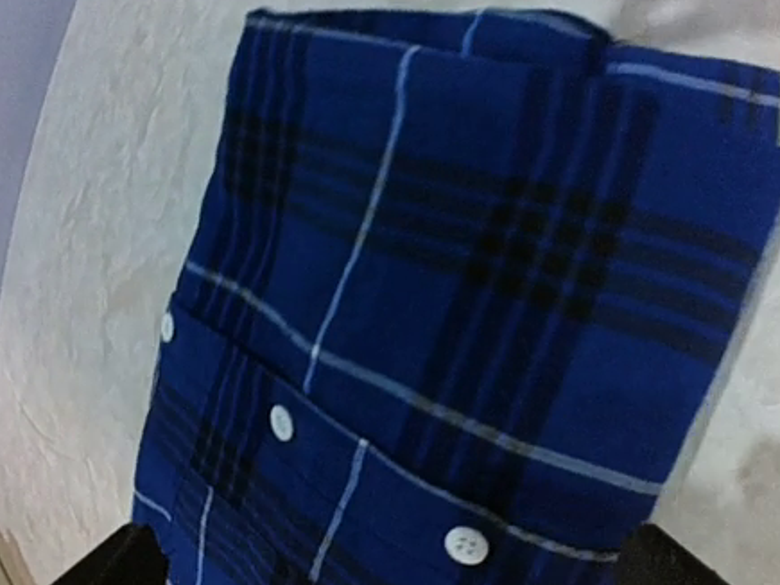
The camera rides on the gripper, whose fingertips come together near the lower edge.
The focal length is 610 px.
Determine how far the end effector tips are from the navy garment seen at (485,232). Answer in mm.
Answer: 102 mm
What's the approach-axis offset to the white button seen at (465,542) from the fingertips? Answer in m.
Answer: 0.046 m
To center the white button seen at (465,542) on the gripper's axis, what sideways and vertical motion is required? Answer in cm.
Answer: 2.1 cm to the right; 5.2 cm down
